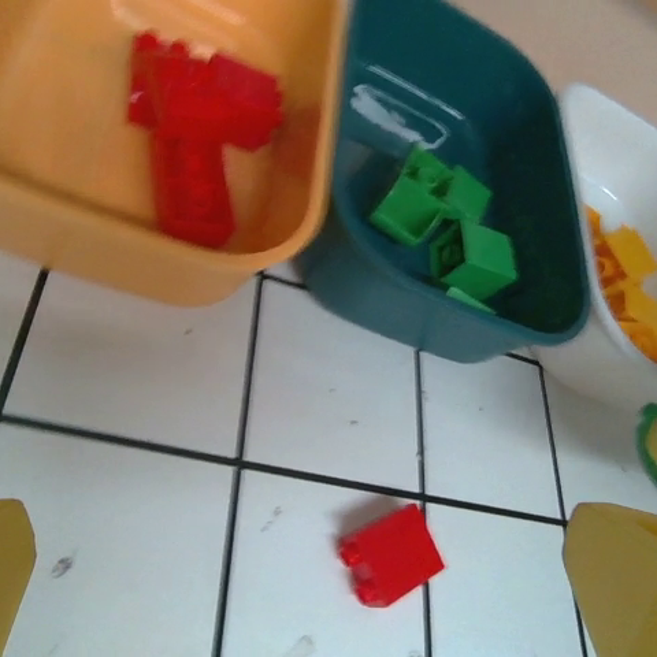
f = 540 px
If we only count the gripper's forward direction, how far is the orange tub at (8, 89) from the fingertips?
About 21.3 centimeters along the axis.

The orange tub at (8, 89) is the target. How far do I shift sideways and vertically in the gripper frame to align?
It's 13.8 centimeters to the left and 6.2 centimeters up.

